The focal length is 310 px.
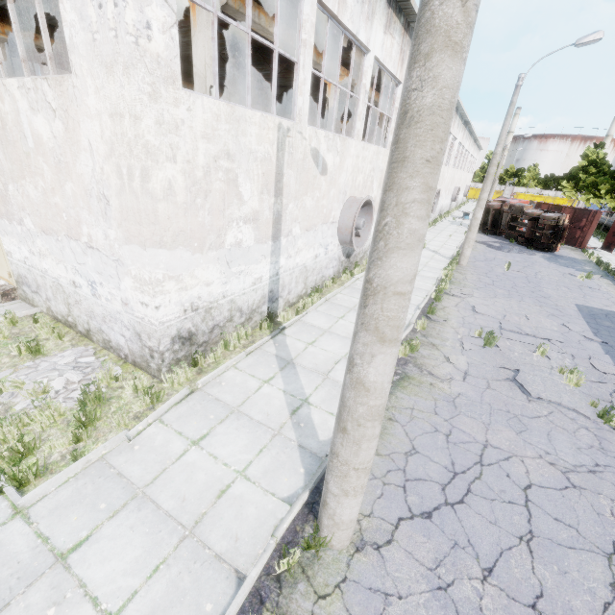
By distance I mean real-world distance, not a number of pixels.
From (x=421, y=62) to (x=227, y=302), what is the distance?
637 centimetres

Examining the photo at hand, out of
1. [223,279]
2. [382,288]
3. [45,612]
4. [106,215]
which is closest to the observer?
[382,288]

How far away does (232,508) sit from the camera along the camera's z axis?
432 centimetres

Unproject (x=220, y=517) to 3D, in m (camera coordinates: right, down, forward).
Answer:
(-1.19, 2.88, 4.21)

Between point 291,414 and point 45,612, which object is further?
point 291,414

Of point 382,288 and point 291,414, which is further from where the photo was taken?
point 291,414

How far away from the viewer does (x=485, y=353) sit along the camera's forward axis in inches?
348

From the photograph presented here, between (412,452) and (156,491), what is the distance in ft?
13.8

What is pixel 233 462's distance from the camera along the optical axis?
5.00 metres

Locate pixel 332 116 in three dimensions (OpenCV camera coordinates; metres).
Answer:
(0.80, -5.99, 9.66)

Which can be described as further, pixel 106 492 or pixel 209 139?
pixel 209 139

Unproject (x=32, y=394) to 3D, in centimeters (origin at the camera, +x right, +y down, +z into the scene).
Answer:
(-503, 159, 562)

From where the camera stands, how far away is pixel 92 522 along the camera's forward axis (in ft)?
13.2

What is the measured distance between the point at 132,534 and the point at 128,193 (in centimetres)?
495

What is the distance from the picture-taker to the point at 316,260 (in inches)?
440

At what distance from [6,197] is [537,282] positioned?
824 inches

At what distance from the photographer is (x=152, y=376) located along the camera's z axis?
6676mm

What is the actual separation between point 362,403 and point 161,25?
19.4 ft

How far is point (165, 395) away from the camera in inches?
245

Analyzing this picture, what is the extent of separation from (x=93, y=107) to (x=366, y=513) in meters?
7.39

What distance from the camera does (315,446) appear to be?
544 centimetres

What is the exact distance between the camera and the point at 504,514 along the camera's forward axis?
15.2 feet

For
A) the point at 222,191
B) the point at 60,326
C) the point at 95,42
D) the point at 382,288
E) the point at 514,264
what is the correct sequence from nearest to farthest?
1. the point at 382,288
2. the point at 95,42
3. the point at 222,191
4. the point at 60,326
5. the point at 514,264
